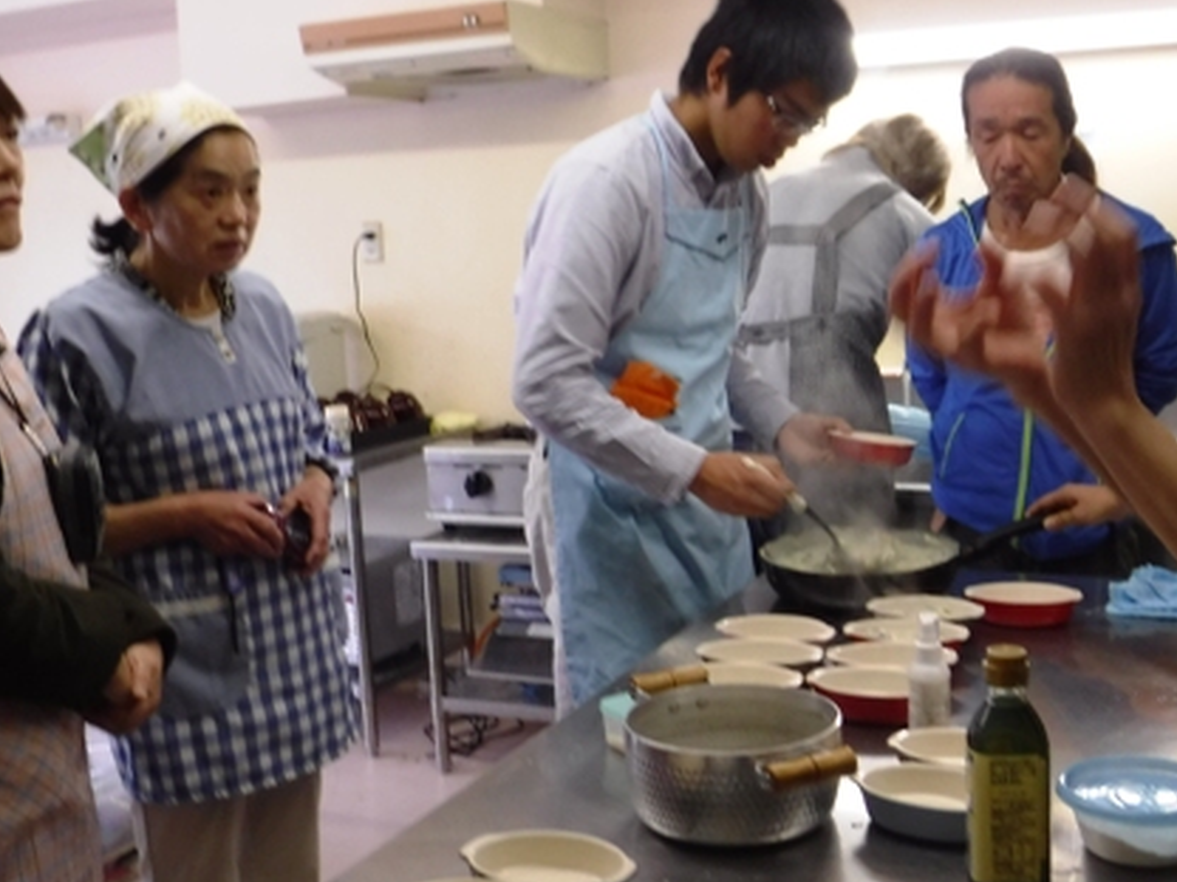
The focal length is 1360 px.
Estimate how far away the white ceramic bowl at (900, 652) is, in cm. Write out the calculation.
Endpoints: (825, 651), (957, 655)
Actual size ≈ 15.9 cm
Size in the image = sqrt((957 - 825)^2 + (655 - 651)^2) = 132 px
Depth = focal length * actual size / size in the image = 1360 * 15.9 / 132 = 163.8 cm
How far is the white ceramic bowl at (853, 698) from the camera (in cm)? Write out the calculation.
Endpoints: (808, 683), (909, 689)
Actual size ≈ 11.3 cm
Size in the image = sqrt((909 - 808)^2 + (689 - 683)^2) = 101 px
Depth = focal length * actual size / size in the image = 1360 * 11.3 / 101 = 152.2 cm
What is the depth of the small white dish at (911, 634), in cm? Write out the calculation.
Endpoints: (843, 626), (969, 634)
Actual size ≈ 16.1 cm
Size in the image = sqrt((969 - 843)^2 + (634 - 626)^2) = 126 px
Depth = focal length * actual size / size in the image = 1360 * 16.1 / 126 = 173.8 cm
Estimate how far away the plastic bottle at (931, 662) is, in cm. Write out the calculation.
Endpoints: (929, 610), (929, 727)
Actual size ≈ 12.2 cm
Size in the image = 727 - 610 = 117 px
Depth = focal length * actual size / size in the image = 1360 * 12.2 / 117 = 141.8 cm
